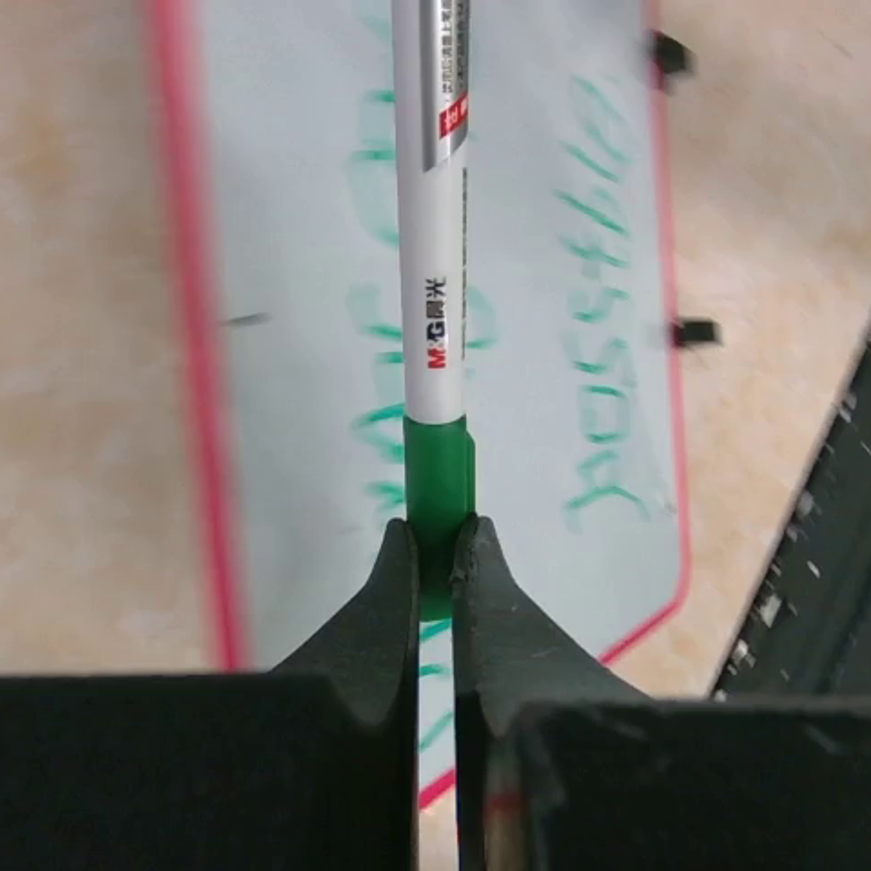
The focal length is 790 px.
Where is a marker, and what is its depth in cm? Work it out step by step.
Location: (440, 327)
Edges: (402, 309), (465, 309)
Span in the image = 465 − 402 = 63 px
Physical span ≈ 1.0 cm
Depth = focal length × physical span ÷ span in the image = 790 × 1.0 ÷ 63 = 12.5 cm
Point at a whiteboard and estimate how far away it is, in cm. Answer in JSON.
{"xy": [280, 91], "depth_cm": 19.8}
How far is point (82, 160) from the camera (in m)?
0.392
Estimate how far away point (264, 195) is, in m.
0.194
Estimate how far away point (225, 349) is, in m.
0.184
